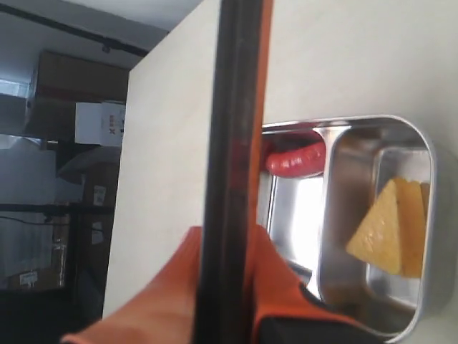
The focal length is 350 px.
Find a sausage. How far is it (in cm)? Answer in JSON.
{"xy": [295, 160], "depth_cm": 35.2}
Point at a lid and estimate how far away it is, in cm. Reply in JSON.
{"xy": [232, 107], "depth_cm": 7.5}
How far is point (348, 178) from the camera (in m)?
0.286
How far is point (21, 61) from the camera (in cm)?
214.9
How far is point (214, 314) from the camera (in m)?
0.075
